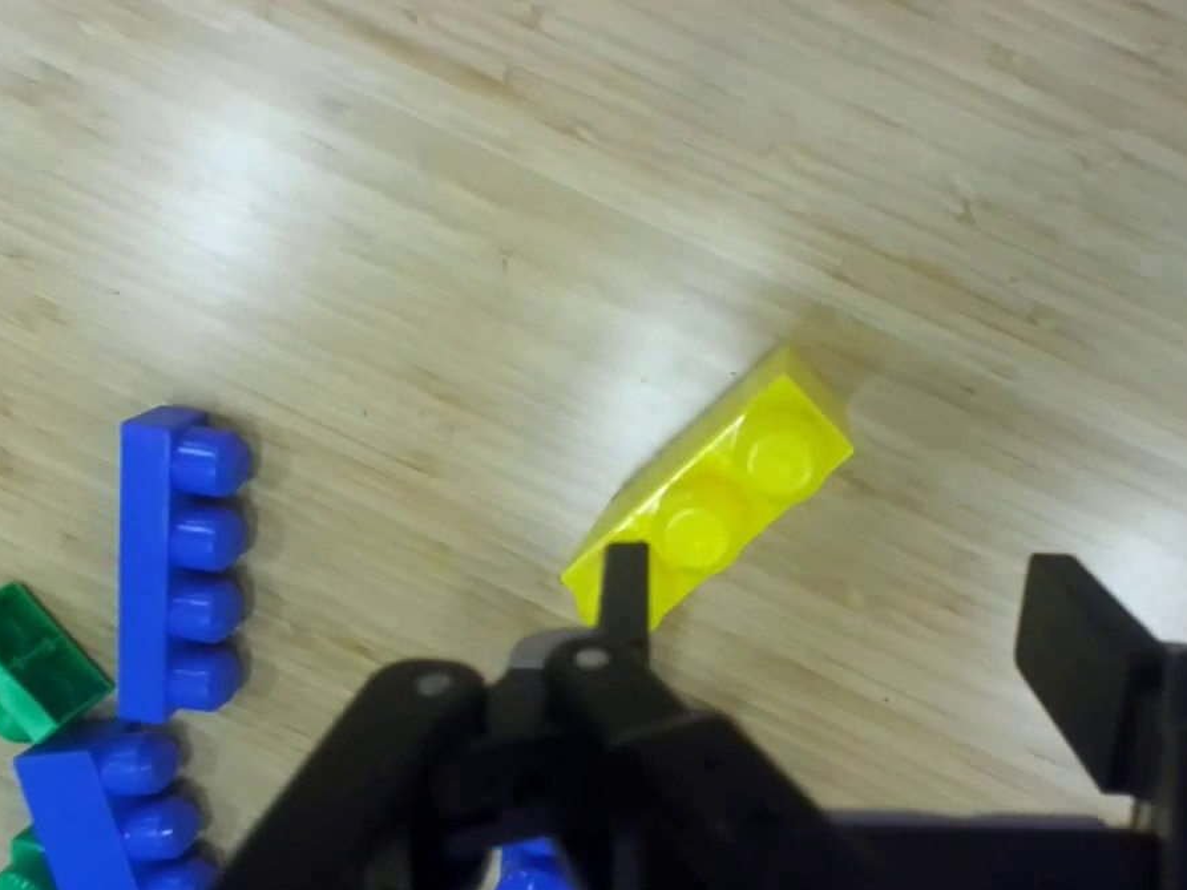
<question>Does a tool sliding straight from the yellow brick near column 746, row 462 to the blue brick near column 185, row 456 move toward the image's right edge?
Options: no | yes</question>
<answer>no</answer>
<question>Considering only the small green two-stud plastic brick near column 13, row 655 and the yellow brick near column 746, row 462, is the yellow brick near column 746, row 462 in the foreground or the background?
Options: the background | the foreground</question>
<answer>the foreground</answer>
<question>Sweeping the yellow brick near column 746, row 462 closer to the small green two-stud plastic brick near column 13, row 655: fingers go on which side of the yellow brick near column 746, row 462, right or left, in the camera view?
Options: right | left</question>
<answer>right</answer>
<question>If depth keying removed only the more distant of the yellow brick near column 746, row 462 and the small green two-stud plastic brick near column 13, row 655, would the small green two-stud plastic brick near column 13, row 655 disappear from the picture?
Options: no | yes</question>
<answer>yes</answer>
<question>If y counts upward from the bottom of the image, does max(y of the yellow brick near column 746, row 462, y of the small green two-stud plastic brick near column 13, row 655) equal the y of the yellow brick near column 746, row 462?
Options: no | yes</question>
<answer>yes</answer>
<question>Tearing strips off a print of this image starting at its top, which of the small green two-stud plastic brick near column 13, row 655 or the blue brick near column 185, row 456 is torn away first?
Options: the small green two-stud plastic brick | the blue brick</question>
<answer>the blue brick</answer>
